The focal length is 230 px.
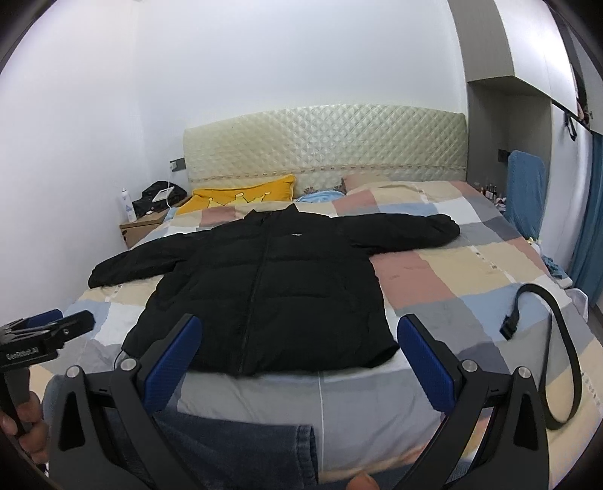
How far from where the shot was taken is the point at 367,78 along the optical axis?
1004 millimetres

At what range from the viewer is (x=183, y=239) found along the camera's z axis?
764 mm

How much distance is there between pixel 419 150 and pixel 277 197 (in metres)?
0.824

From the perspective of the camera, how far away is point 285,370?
0.342 meters

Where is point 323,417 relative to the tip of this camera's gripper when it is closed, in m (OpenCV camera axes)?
(0.036, 0.216, 0.153)

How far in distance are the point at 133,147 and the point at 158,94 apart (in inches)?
17.07

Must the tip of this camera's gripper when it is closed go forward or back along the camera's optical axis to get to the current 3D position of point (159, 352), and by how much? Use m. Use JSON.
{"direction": "back", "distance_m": 0.055}

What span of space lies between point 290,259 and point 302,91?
1025mm

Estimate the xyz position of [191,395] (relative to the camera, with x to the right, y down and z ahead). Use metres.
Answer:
(-0.187, 0.256, 0.315)

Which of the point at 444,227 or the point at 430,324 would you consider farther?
the point at 444,227

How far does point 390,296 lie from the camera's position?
51.0 centimetres

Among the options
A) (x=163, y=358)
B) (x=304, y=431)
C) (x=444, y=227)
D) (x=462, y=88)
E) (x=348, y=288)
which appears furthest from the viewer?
(x=462, y=88)

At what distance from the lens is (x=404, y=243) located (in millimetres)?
659

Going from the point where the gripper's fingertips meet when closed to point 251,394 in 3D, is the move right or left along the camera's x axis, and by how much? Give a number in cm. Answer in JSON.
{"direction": "left", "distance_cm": 7.8}

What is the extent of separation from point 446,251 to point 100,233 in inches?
69.11

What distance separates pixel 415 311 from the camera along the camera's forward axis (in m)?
0.453

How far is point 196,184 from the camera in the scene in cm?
133.2

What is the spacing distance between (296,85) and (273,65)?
20.1 centimetres

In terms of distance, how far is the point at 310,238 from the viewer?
710 millimetres

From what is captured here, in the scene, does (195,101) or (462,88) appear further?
(195,101)

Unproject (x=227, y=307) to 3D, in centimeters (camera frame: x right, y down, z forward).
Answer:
(-14.8, 12.0, 45.7)

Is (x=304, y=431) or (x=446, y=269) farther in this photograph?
(x=446, y=269)

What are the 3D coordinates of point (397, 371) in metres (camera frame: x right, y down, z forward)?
(0.168, 0.208, 0.331)

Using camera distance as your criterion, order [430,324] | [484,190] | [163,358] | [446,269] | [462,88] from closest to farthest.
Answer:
[163,358] → [430,324] → [446,269] → [462,88] → [484,190]

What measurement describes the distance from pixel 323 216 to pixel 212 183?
815 millimetres

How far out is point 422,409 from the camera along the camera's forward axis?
253 mm

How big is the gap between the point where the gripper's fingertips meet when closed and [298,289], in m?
0.380
